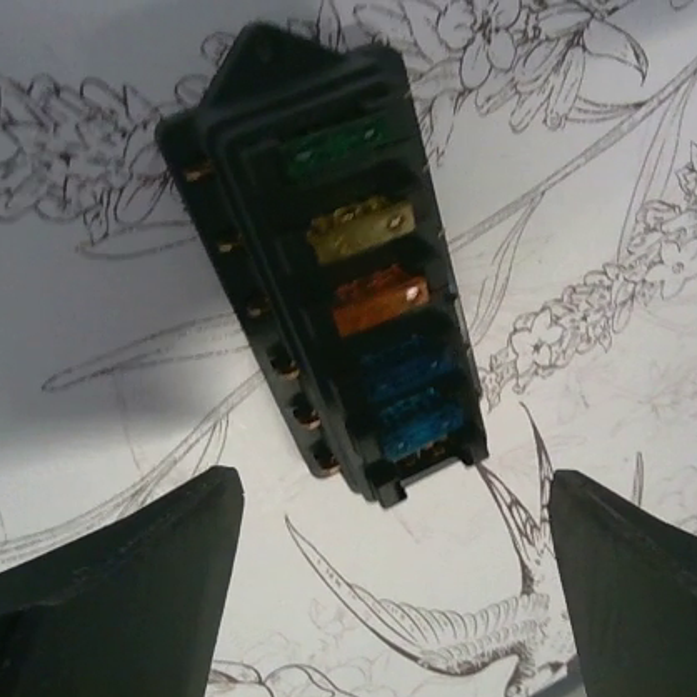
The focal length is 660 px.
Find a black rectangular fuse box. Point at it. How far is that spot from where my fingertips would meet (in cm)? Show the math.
Where the fingertips would meet: at (373, 481), depth: about 15.0 cm
Black rectangular fuse box: at (297, 167), depth: about 11.5 cm
Forward = object depth - fingertip depth = 11.5 - 15.0 = -3.5 cm
Right of the fingertips: about -1.2 cm
Down from the fingertips: about -5.9 cm
Distance = sqrt(forward^2 + right^2 + down^2) = sqrt((-3.5)^2 + (-1.2)^2 + (-5.9)^2) = 7.0 cm
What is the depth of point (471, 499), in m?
0.214
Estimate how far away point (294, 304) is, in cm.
12.6
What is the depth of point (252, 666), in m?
0.211
